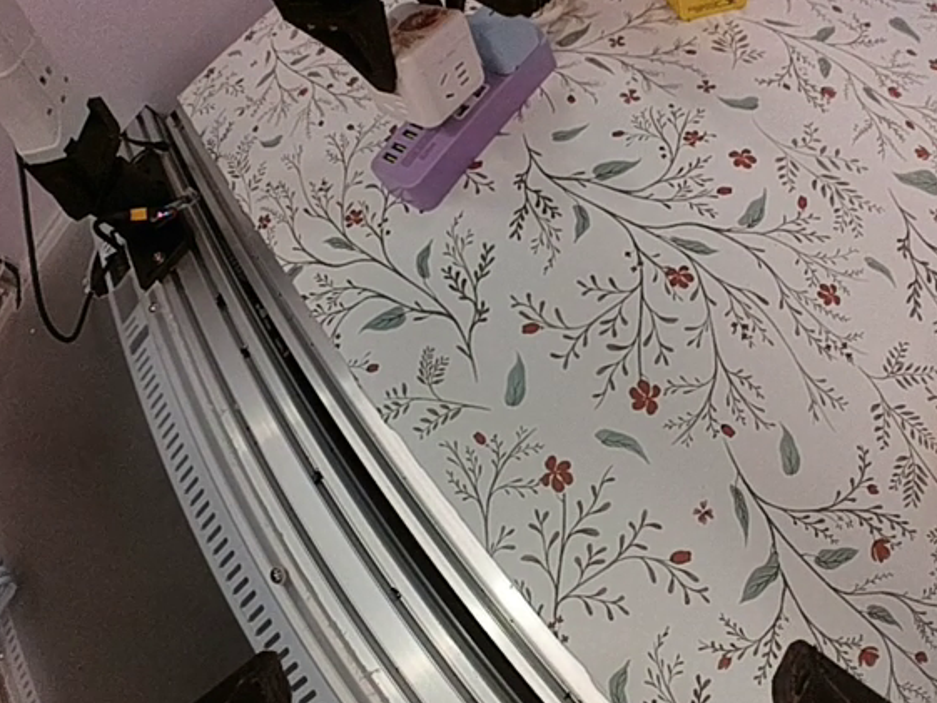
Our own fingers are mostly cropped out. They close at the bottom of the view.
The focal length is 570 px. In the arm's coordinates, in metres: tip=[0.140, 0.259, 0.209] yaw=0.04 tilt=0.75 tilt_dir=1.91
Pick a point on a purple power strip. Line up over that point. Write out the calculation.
Purple power strip: at (420, 164)
Going straight down, the gripper lands at: (634, 596)
Offset right in the image ≈ -0.113 m
Offset up in the image ≈ 0.268 m
Image right, in the arm's axes = (cos(yaw), sin(yaw)) = (cos(0.04), sin(0.04)) = (0.999, 0.040)
Image up, in the arm's axes = (-sin(yaw), cos(yaw)) = (-0.040, 0.999)
Move = offset right × image right + offset up × image up = -0.113 × (0.999, 0.040) + 0.268 × (-0.040, 0.999) = (-0.124, 0.263) m
Goal = tip + move = (0.140, 0.259) + (-0.124, 0.263) = (0.016, 0.522) m
Distance to move = √((-0.124)² + 0.263²) = 0.291 m
Lined up before moving (within 0.02 m)? 0.291 ≥ 0.02, so no
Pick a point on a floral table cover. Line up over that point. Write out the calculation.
Floral table cover: at (677, 346)
Going straight down, the gripper lands at: (634, 596)
Offset right in the image ≈ 0.032 m
Offset up in the image ≈ 0.133 m
Image right, in the arm's axes = (cos(yaw), sin(yaw)) = (cos(0.04), sin(0.04)) = (0.999, 0.040)
Image up, in the arm's axes = (-sin(yaw), cos(yaw)) = (-0.040, 0.999)
Move = offset right × image right + offset up × image up = 0.032 × (0.999, 0.040) + 0.133 × (-0.040, 0.999) = (0.027, 0.134) m
Goal = tip + move = (0.140, 0.259) + (0.027, 0.134) = (0.167, 0.393) m
Distance to move = √(0.027² + 0.134²) = 0.137 m
Lined up before moving (within 0.02 m)? 0.137 ≥ 0.02, so no
